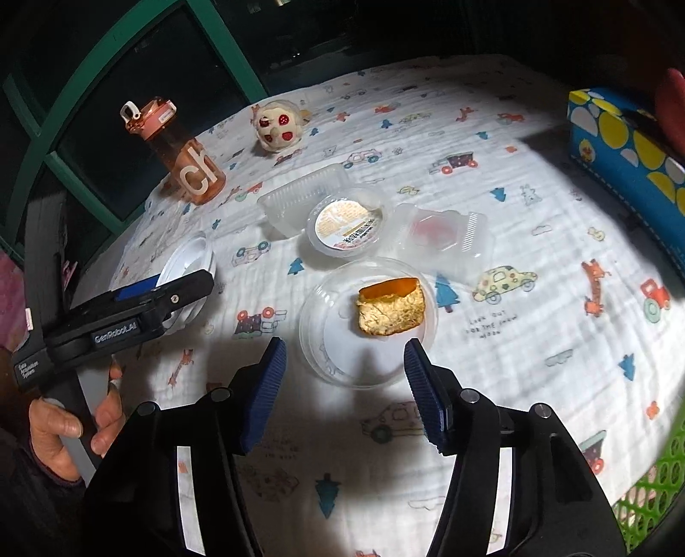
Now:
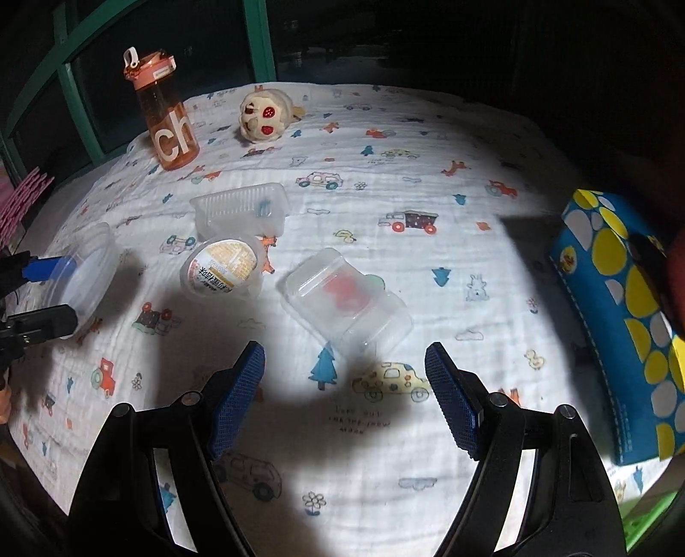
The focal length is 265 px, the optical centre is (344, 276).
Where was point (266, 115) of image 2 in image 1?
[282, 122]
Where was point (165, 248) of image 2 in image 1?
[238, 261]
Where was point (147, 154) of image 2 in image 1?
[170, 202]
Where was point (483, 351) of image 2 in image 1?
[556, 238]
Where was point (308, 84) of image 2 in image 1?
[299, 90]
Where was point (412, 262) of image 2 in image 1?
[472, 191]
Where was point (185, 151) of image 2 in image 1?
[214, 180]
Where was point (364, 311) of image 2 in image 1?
[454, 238]
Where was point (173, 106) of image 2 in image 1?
[187, 144]
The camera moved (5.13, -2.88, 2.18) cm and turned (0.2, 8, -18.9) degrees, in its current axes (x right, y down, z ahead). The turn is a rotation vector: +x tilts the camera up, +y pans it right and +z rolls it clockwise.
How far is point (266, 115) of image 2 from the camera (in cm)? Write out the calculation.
In image 1: (282, 122)
Lens distortion: too large to triangulate
Depth by eye ≈ 32.0 cm
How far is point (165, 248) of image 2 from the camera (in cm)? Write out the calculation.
In image 1: (238, 261)
Lens distortion: too large to triangulate
Depth by eye ≈ 23.9 cm
